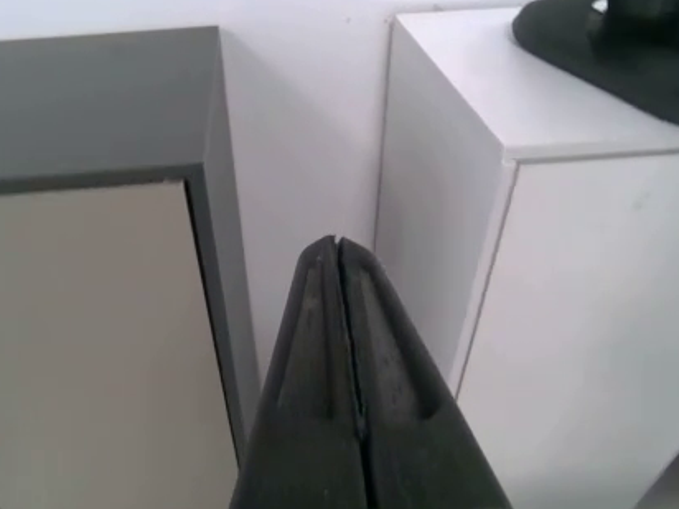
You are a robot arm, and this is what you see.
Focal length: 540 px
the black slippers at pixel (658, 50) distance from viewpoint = 39.6cm
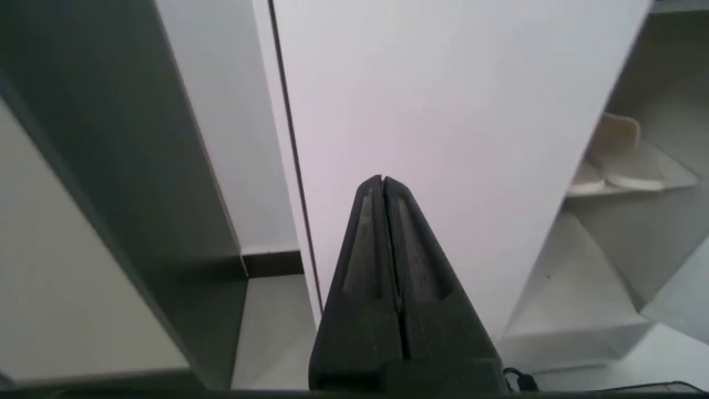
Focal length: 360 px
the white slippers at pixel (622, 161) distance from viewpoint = 45.2cm
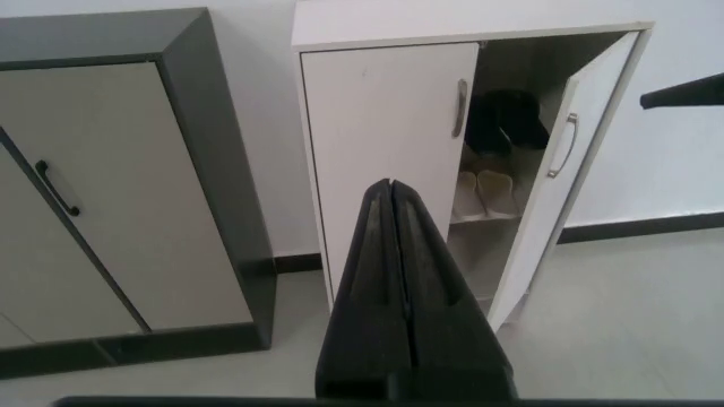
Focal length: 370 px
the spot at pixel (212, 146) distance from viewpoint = 67.1cm
